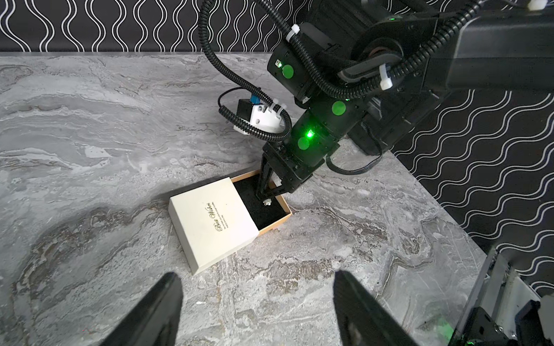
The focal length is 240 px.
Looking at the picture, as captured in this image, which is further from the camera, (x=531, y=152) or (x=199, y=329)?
(x=531, y=152)

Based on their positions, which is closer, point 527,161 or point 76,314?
point 76,314

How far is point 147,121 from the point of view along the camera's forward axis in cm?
39.2

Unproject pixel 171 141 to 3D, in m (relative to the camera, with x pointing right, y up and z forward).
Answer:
(-0.183, 0.053, 0.392)

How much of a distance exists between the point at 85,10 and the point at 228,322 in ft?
1.80

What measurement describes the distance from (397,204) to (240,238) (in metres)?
0.40

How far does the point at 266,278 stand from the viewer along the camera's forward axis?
34.1cm

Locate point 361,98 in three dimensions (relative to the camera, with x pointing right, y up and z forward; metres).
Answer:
(0.090, 0.076, 0.256)

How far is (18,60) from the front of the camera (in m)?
0.34

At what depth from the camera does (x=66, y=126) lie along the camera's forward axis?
32.5 cm

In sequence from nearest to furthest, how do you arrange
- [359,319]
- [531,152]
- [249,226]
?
[359,319], [249,226], [531,152]

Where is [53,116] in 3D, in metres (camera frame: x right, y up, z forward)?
(-0.336, 0.079, 0.324)

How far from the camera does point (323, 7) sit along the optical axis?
0.56 meters

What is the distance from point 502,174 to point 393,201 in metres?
0.24

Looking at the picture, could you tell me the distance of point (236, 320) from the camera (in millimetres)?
298

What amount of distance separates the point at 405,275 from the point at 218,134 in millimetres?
416

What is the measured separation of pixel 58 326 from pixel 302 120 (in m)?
0.33

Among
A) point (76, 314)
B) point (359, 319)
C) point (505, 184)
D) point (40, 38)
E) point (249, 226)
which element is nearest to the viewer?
point (359, 319)

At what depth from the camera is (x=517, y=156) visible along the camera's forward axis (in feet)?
1.75

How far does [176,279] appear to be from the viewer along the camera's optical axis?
3.68 inches

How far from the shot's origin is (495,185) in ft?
1.89

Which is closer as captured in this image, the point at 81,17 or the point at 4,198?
the point at 4,198

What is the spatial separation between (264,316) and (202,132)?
0.969 ft
